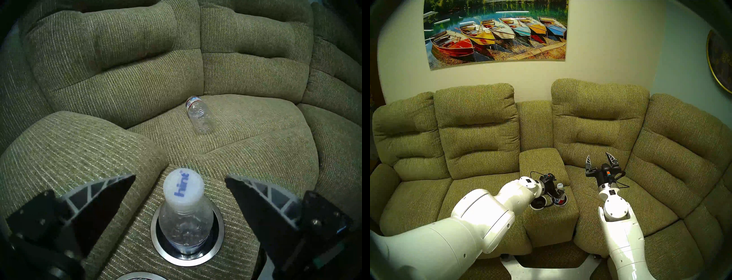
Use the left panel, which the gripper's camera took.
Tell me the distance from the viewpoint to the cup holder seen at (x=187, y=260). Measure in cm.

15.9 cm

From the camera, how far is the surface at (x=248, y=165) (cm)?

33.8 cm

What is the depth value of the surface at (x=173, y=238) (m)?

0.145 m

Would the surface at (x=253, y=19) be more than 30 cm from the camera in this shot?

yes

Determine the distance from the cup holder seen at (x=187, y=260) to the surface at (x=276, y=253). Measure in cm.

15.2 cm

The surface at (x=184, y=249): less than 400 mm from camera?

yes

